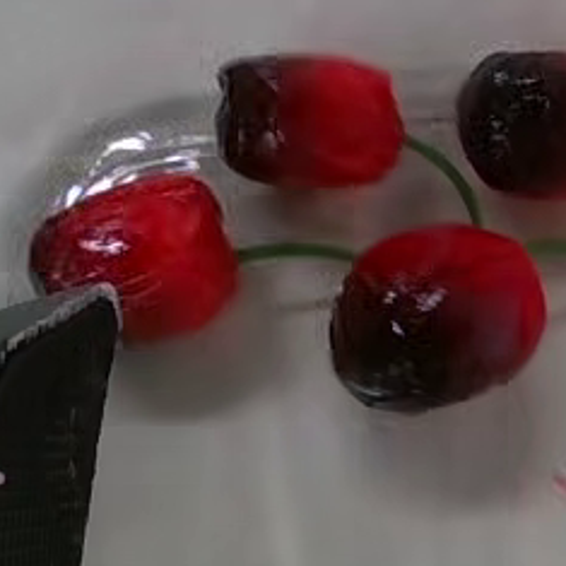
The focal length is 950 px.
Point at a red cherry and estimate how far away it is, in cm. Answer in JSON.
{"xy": [148, 234], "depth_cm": 15.2}
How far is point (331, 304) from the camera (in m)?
0.169
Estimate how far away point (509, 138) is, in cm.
16.3
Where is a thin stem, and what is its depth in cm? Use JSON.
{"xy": [427, 150], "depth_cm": 17.7}
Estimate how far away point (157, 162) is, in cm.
17.8
